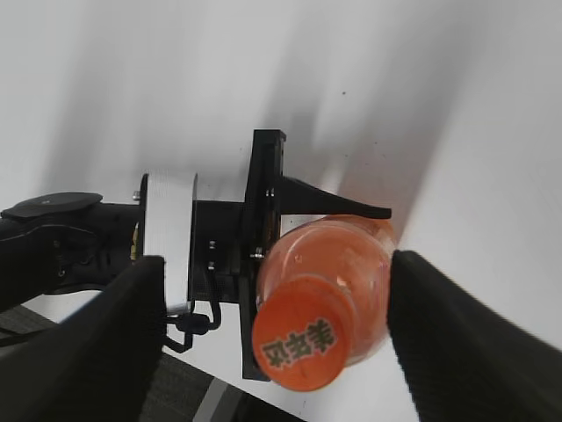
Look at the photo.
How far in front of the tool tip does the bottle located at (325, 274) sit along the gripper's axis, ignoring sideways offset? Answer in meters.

0.024 m

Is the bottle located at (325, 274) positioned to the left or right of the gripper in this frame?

Right

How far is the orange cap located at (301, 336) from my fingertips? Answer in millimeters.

18 mm

